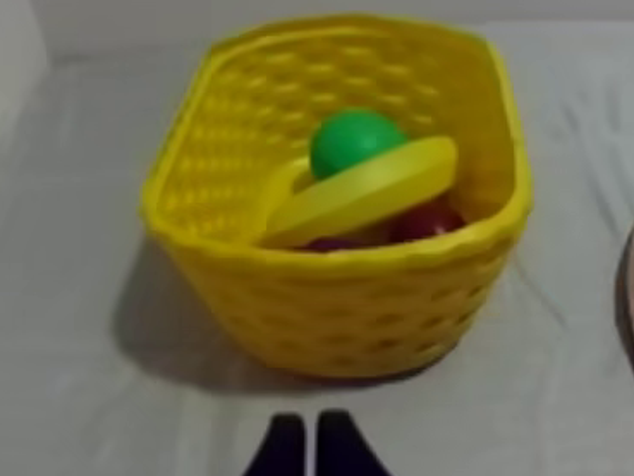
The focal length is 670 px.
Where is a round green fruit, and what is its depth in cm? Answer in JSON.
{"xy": [358, 143], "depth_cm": 40.3}
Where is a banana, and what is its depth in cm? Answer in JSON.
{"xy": [377, 191], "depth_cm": 36.2}
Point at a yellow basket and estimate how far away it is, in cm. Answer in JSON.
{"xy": [351, 299], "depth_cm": 27.7}
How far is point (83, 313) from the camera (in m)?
0.408
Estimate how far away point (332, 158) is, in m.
0.403
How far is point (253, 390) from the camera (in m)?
0.347
